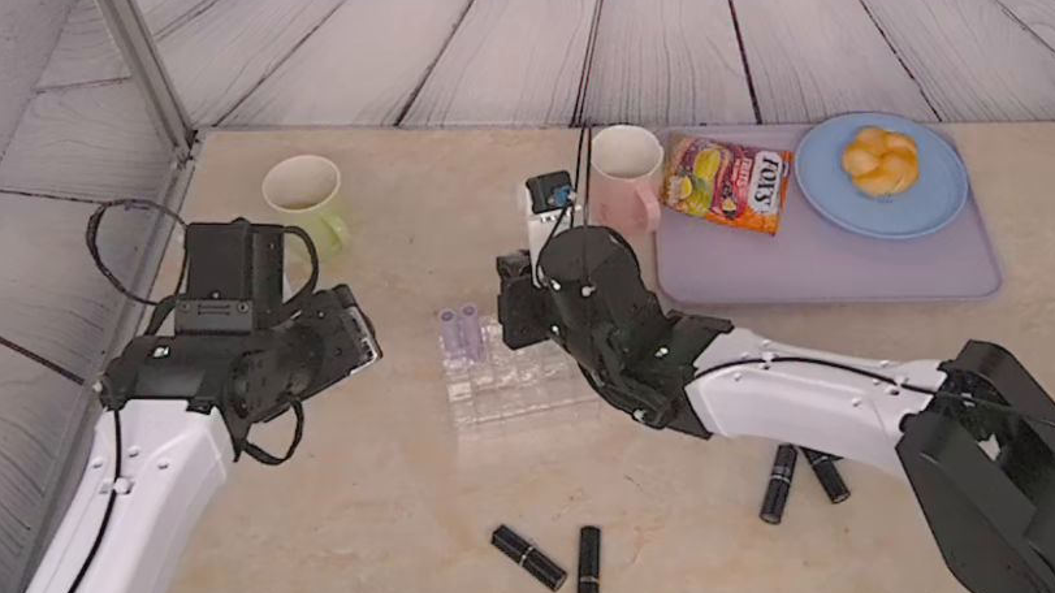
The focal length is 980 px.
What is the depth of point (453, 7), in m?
1.127
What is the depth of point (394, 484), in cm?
93.6
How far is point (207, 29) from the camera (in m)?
1.155
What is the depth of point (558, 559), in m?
0.882
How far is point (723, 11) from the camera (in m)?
1.135
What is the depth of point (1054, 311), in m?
1.061
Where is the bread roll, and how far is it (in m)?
(881, 163), 1.151 m
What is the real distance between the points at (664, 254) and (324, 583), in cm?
48.3
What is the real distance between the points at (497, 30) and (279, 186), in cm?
30.8
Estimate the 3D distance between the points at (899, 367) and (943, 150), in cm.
66.0
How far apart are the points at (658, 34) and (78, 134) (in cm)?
65.0
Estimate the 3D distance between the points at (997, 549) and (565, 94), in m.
0.827
